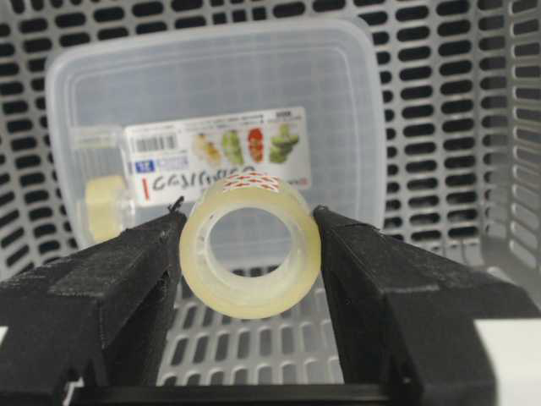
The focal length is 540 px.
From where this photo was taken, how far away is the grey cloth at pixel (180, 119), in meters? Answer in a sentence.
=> I can't see the grey cloth here.
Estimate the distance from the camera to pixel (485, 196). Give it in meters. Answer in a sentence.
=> The camera is 0.426 m from pixel (485, 196).
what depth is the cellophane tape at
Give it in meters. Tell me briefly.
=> 0.356 m from the camera.
